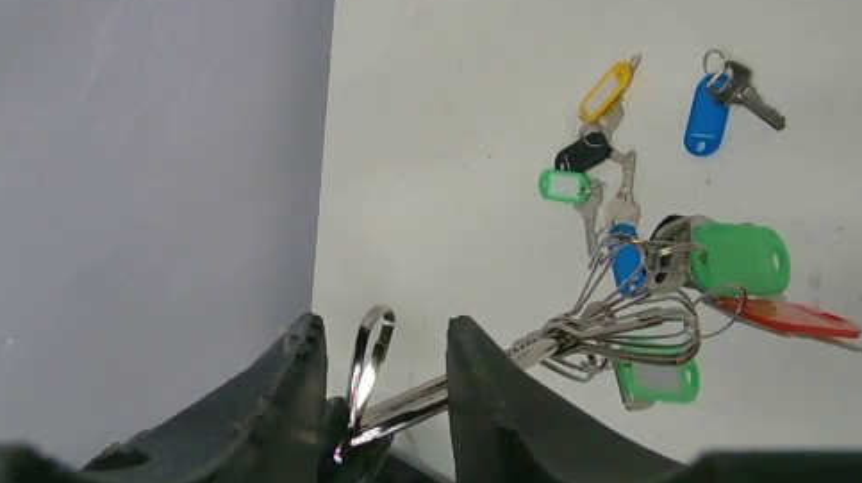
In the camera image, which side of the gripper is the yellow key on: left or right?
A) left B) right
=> B) right
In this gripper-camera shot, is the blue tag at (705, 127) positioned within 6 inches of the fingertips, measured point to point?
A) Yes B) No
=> B) No
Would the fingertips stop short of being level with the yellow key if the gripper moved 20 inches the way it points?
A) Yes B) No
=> B) No
